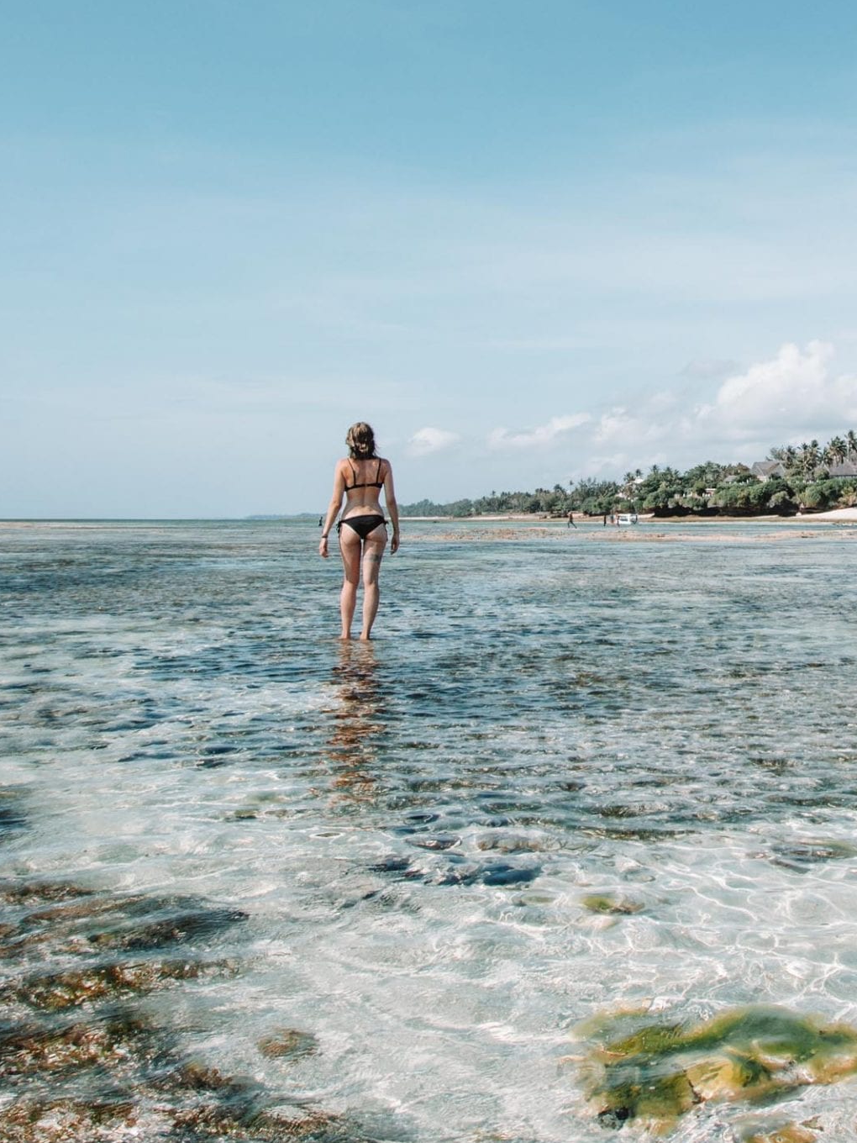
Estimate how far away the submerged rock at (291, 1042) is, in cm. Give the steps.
Endpoints: (257, 1044), (317, 1044)
Physical size ≈ 21.6 cm
Size in pixels = 317 − 257 = 60 px
Focal length ≈ 1030 px
Distance = focal length × physical size ÷ size in pixels = 1030 × 21.6 ÷ 60 = 370.8 cm
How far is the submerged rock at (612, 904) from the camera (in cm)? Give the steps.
Endpoints: (581, 902), (643, 907)
Physical size ≈ 30.5 cm
Size in pixels = √((643 − 581)² + (907 − 902)²) = 62 px
Distance = focal length × physical size ÷ size in pixels = 1030 × 30.5 ÷ 62 = 506.7 cm
